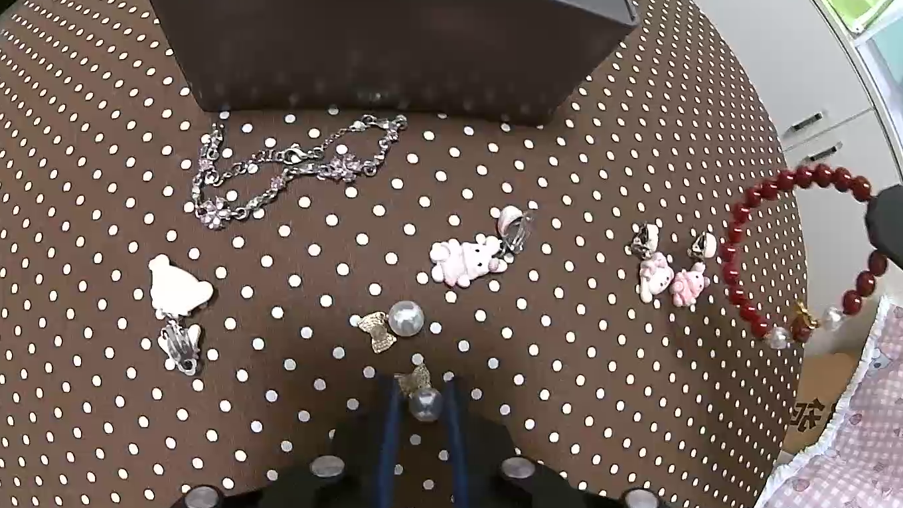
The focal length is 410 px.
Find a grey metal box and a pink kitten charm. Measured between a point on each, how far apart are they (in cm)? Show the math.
Grey metal box: pixel (388, 26), depth ≈ 9.5 cm
Pink kitten charm: pixel (465, 261), depth ≈ 13.2 cm
Offset across the image ≈ 6.7 cm
Depth offset = 13.2 − 9.5 = 3.7 cm
Distance = √(offset across the image² + depth offset²) = √(6.7² + 3.7²) = 7.7 cm
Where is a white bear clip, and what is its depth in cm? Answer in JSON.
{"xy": [179, 288], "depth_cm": 11.3}
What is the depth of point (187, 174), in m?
0.12
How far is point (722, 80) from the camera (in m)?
0.19
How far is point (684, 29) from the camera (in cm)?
18.9
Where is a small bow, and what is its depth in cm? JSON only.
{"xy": [425, 402], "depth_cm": 12.6}
